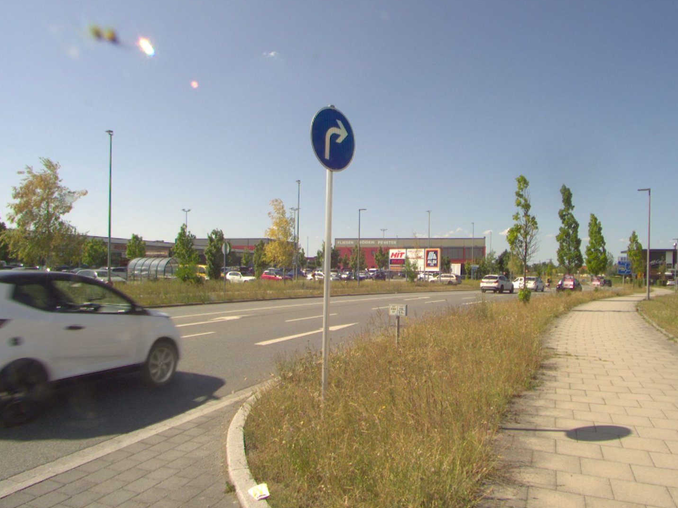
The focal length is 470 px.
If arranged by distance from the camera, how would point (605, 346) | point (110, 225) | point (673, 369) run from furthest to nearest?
point (110, 225) → point (605, 346) → point (673, 369)

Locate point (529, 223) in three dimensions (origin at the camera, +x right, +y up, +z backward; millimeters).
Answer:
(8244, 1259, -19815)

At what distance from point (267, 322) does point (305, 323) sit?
3.55 feet

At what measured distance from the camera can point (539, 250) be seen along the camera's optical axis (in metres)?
19.9

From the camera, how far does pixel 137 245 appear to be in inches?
2255

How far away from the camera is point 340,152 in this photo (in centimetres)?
461

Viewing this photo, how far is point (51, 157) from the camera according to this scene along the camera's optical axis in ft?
76.9

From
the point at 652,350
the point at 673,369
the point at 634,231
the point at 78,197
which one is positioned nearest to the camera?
the point at 673,369

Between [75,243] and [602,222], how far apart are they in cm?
3824

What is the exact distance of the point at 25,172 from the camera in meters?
23.9

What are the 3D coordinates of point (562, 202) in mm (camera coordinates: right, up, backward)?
(14734, 3294, -30218)

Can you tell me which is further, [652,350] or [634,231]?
[634,231]

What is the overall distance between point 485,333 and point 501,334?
0.41 meters

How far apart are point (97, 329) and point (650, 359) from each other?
27.9 feet

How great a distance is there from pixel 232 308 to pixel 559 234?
74.2 ft

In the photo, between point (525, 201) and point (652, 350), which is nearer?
point (652, 350)

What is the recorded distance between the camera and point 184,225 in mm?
54868

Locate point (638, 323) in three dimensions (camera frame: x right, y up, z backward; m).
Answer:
(9.25, -2.07, -13.96)

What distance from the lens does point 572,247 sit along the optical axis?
97.5 ft

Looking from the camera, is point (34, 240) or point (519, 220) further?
point (34, 240)

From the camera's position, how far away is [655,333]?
446 inches

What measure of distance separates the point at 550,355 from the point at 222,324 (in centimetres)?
837

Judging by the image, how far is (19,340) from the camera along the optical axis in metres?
4.65
